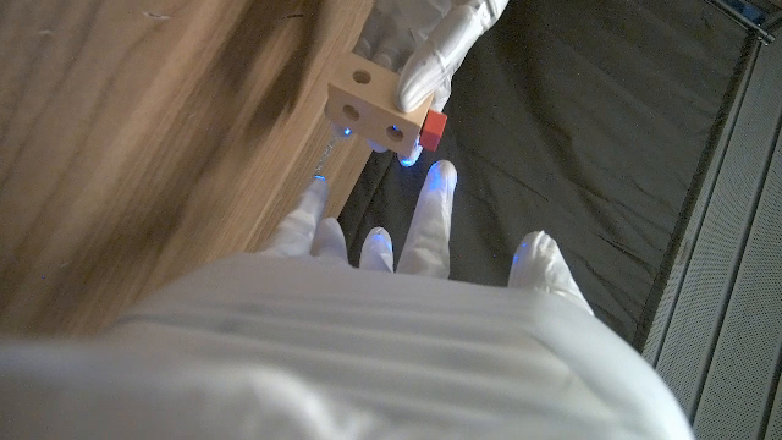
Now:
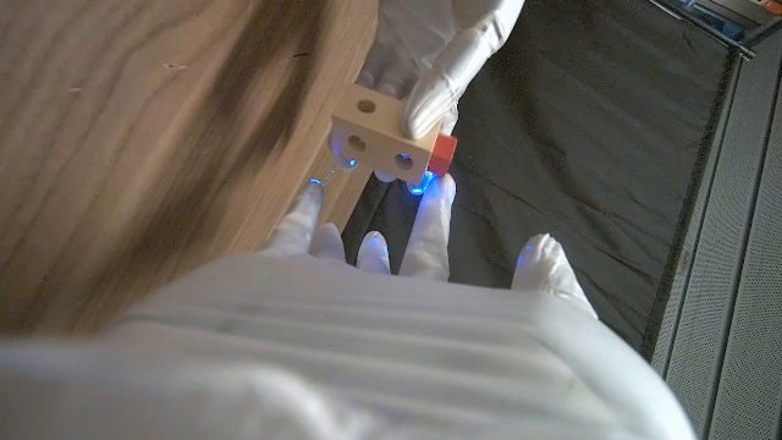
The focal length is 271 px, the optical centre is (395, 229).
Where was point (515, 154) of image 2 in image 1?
[519, 137]
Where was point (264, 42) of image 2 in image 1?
out of view
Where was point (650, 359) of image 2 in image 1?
[643, 347]
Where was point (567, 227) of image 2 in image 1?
[568, 213]
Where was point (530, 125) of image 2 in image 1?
[536, 107]
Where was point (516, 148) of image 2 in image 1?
[520, 130]
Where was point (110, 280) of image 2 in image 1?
[96, 243]
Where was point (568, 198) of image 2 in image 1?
[571, 184]
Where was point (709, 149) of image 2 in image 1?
[718, 137]
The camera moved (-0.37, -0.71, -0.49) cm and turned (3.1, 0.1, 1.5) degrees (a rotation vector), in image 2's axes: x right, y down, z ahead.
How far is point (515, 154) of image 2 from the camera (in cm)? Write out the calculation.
Same point in image 1: (519, 137)
Lens distortion: small
Without the rotation = (519, 137) rotated by (-3.1, -0.1, -1.5) degrees = (514, 150)
Parallax in y = 150 - 154 = -4 px, too small to triangulate
Depth by eye: about 72.6 cm
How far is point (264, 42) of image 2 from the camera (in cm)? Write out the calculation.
Same point in image 1: out of view, so can't triangulate
Depth by eye: about 19.4 cm
